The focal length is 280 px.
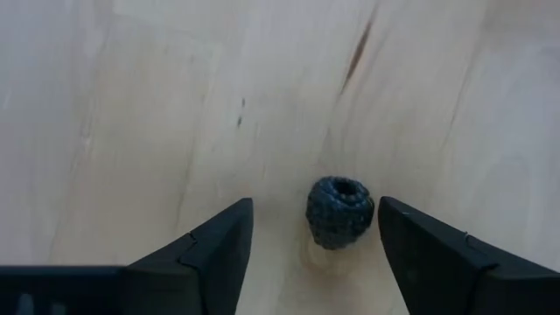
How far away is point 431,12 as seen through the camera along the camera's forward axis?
4.43 inches

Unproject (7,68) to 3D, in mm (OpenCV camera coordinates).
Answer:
(-107, -36, 109)

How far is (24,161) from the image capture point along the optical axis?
111mm

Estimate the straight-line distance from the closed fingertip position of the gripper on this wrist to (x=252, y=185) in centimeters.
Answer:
2.5

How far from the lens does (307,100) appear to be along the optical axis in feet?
0.371

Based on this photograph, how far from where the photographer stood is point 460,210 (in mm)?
117

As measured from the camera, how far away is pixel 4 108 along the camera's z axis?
0.110 metres

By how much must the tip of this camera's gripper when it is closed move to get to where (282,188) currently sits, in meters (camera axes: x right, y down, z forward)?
(-0.010, -0.008, 0.005)

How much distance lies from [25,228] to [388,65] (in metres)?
0.160

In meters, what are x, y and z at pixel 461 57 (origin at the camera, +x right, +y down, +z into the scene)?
(0.073, -0.042, 0.114)

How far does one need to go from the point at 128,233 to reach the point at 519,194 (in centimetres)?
16.3

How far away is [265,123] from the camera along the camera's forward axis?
113 millimetres

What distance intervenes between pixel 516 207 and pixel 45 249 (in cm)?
19.6

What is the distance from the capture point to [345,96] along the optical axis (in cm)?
11.3

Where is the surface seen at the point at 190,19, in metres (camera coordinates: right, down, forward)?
(-0.036, -0.055, 0.110)

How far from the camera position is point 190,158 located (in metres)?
0.113

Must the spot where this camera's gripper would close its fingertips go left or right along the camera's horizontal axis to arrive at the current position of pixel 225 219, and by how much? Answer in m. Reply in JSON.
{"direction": "left", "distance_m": 0.027}

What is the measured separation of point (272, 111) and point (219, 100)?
22 millimetres

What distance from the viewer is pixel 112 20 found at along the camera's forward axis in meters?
0.109

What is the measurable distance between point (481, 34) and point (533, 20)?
22 millimetres

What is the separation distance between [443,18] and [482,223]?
8.6cm

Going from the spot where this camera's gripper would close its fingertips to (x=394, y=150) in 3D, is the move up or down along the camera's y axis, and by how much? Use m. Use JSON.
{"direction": "up", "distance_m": 0.023}
